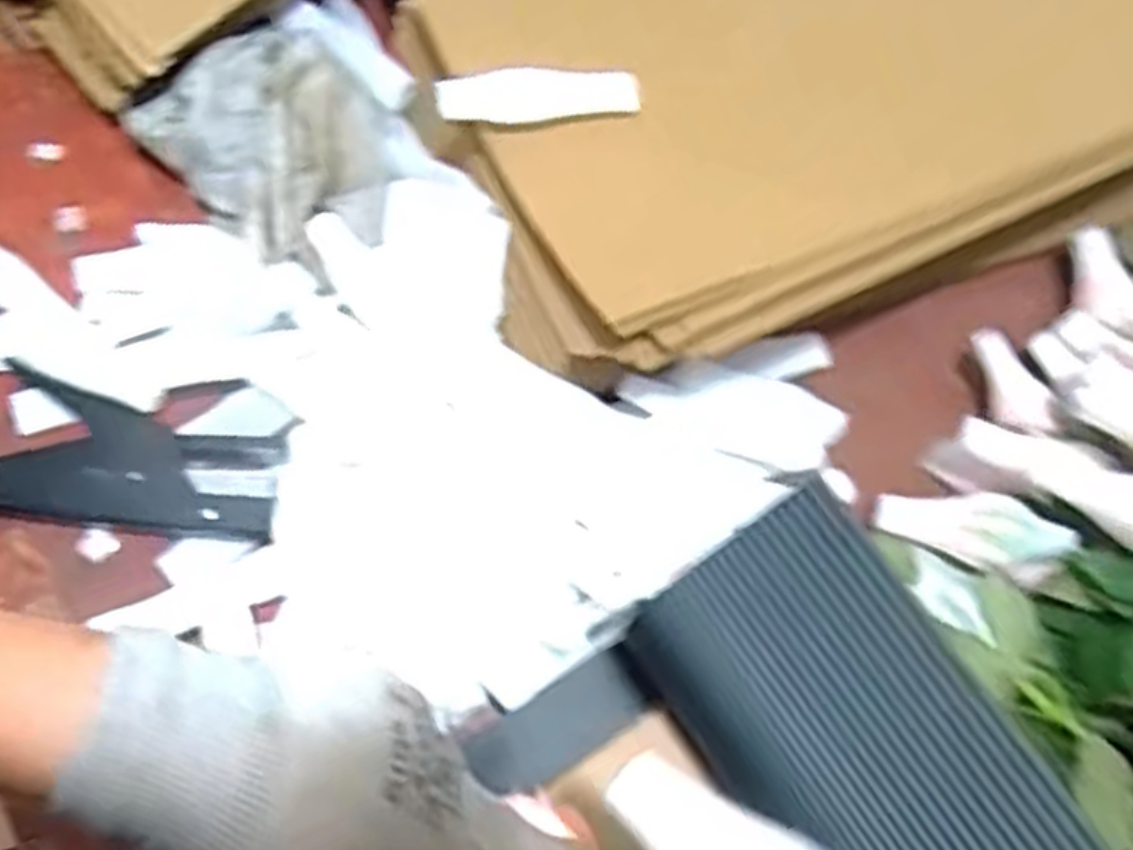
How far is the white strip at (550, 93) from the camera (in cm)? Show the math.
Opposite edges: (435, 104), (638, 84)
Actual size ≈ 9.2 cm
Size in the image = √((638 − 435)² + (104 − 84)²) = 204 px
Focal length ≈ 1100 px
Depth = focal length × actual size ÷ size in the image = 1100 × 9.2 ÷ 204 = 49.6 cm
